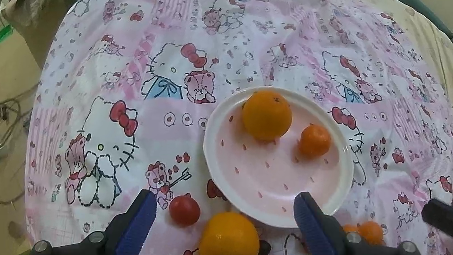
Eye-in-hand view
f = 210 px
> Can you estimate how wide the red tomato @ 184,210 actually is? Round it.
0.03 m
